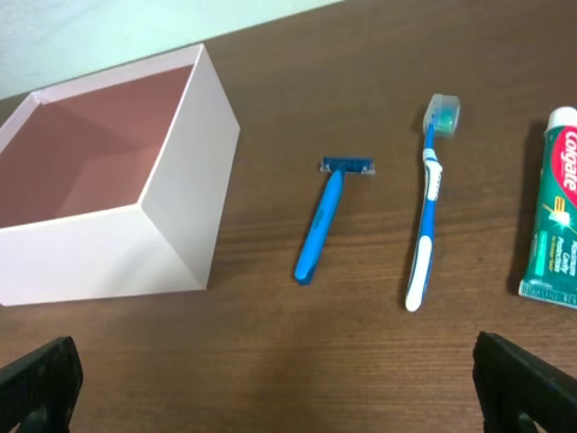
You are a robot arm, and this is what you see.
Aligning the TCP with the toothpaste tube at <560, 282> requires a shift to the right.
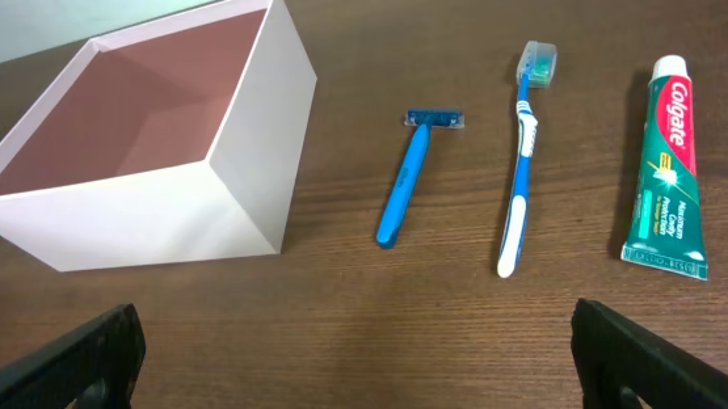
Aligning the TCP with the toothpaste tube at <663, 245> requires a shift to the right.
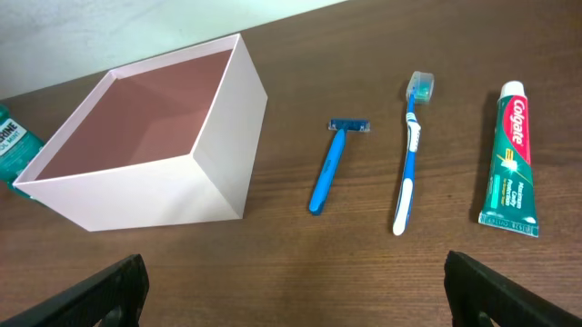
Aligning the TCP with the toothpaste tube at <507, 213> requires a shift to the right.
